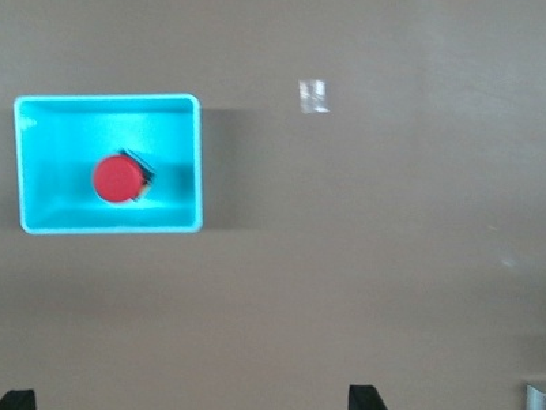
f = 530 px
<question>How distant is the red button at (115,176) from the cyan bin at (108,104)?</question>
<answer>~70 mm</answer>
<question>How distant is the spot at (213,42) from the spot at (422,89)?</question>
<answer>~195 mm</answer>
<question>How distant is the spot at (10,112) from the spot at (135,328)?</question>
<answer>~232 mm</answer>
<question>How distant is the spot at (278,296) from the spot at (268,309)?</question>
<answer>~16 mm</answer>
<question>Distance of the cyan bin at (108,104) from the lens?</question>
<answer>~429 mm</answer>
<question>Guess how far the red button at (115,176) is from the lens.</question>
<answer>~400 mm</answer>
